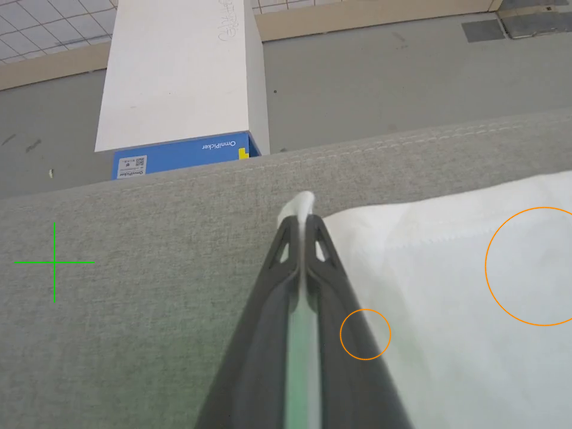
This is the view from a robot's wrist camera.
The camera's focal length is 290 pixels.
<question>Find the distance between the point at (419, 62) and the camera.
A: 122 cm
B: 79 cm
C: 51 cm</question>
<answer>C</answer>
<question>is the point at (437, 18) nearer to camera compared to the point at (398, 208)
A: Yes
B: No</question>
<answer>B</answer>
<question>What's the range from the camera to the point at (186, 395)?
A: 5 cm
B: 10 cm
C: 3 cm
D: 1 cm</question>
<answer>B</answer>
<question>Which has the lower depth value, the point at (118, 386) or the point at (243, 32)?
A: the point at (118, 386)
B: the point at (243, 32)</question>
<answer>A</answer>
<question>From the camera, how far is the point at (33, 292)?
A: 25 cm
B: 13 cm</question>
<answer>B</answer>
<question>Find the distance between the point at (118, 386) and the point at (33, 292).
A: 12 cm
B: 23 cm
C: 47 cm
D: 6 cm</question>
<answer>D</answer>
